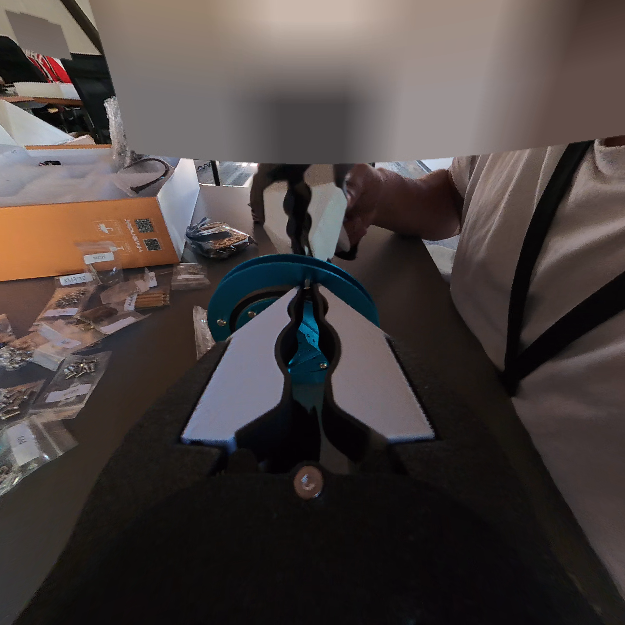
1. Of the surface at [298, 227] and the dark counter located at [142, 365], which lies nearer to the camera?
The surface at [298, 227].
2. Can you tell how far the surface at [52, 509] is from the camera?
0.157 m.
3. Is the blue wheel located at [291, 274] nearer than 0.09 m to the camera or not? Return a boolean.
False
